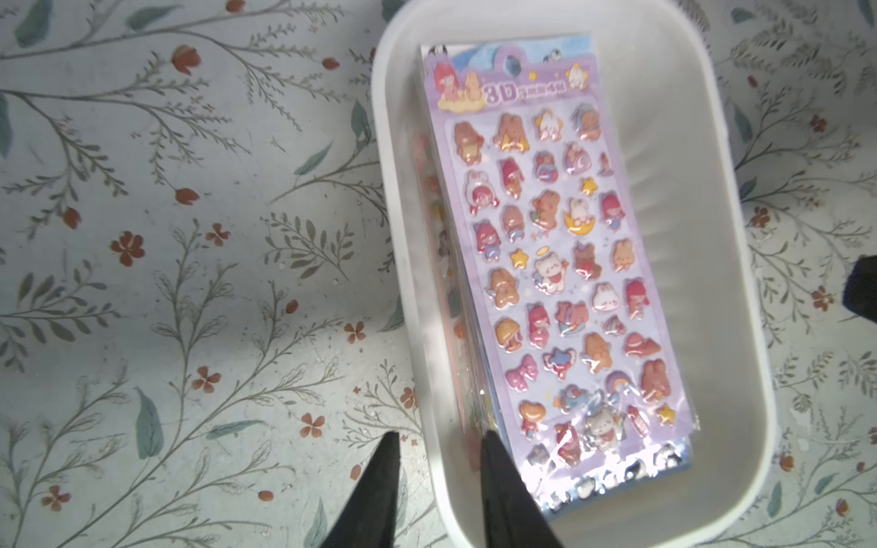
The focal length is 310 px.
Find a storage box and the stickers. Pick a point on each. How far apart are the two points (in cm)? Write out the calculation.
Storage box: pixel (711, 308), depth ≈ 15.6 cm
Stickers: pixel (565, 265), depth ≈ 14.8 cm
Offset across the image ≈ 8.0 cm
Depth offset = 15.6 − 14.8 = 0.8 cm
Distance = √(offset across the image² + depth offset²) = √(8.0² + 0.8²) = 8.0 cm
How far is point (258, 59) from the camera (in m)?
0.180
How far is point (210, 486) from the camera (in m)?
0.166
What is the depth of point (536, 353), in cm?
14.3
